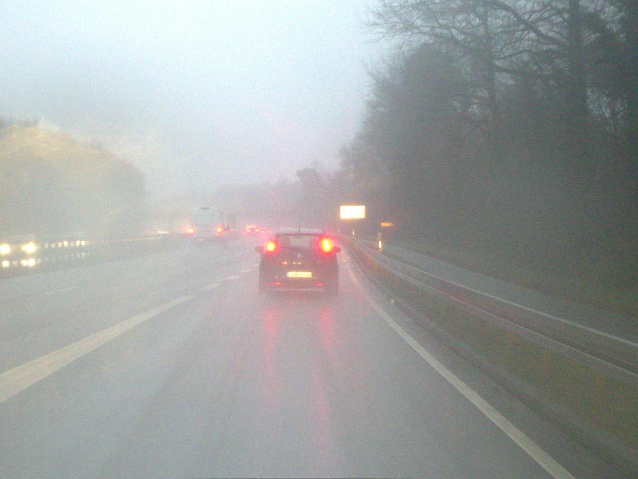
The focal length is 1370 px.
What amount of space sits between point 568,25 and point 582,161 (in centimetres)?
810

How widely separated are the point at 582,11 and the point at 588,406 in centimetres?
3644

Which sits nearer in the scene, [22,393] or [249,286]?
[22,393]

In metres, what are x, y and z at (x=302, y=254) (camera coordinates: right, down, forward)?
(-0.33, 0.30, 27.34)

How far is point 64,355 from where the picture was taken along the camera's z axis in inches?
613

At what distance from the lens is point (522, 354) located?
1455cm

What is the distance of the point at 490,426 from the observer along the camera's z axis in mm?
10965

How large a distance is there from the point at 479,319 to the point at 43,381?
8.28 metres

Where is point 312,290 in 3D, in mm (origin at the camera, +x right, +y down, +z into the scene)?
(-140, 1011, 27270)

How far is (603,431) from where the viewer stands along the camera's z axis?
991cm

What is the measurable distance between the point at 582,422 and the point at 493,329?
773cm

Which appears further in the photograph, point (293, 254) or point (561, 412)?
point (293, 254)

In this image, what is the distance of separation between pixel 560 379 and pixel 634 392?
841 millimetres

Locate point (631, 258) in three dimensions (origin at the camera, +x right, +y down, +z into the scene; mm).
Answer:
(7563, 450, 33220)

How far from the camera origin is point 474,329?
18.2 metres

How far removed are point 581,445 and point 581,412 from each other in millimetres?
903

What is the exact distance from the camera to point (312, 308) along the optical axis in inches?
1074

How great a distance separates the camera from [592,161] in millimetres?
52215

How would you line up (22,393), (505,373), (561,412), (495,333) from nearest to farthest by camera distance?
1. (561,412)
2. (22,393)
3. (505,373)
4. (495,333)

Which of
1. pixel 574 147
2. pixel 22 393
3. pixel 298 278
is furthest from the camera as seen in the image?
pixel 574 147

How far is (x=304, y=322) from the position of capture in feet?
89.3

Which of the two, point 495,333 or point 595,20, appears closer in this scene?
point 495,333

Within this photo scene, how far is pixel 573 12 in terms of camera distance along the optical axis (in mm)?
45870
